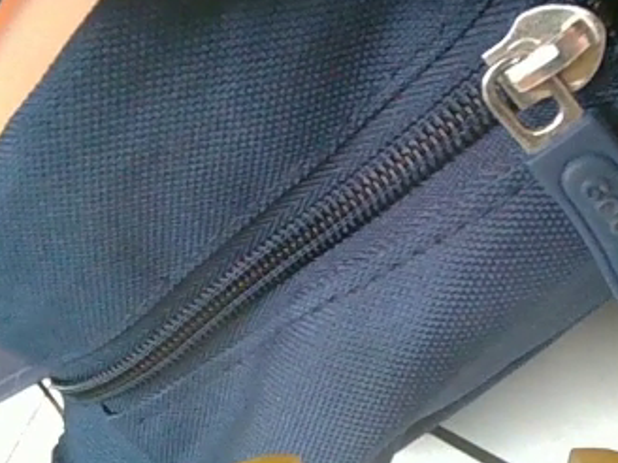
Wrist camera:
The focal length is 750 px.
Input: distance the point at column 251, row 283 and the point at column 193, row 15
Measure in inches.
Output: 1.6 inches
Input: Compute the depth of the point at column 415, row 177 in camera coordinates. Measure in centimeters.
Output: 9.9 centimeters
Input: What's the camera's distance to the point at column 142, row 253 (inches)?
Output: 4.5 inches
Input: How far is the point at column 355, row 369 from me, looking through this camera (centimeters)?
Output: 11.6 centimeters
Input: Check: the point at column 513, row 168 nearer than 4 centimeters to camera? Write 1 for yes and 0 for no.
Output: 0
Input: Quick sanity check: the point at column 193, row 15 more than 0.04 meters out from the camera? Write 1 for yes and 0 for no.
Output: 1
